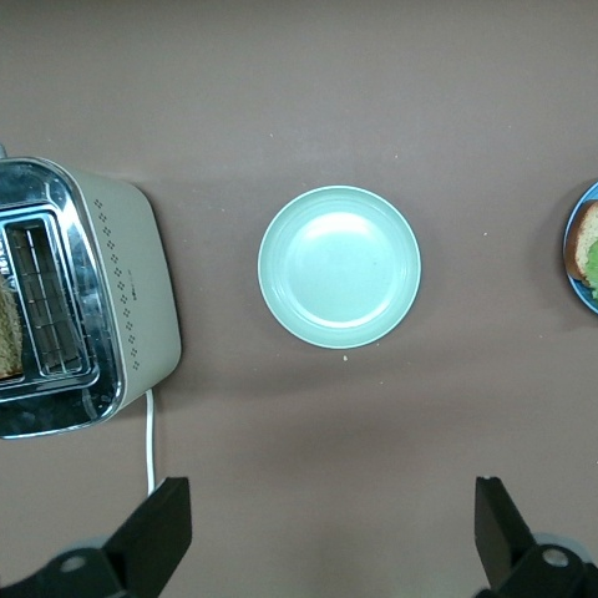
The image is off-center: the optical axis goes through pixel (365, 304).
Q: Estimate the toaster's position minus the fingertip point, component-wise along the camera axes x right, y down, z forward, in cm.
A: -24.8, -12.2, 25.4
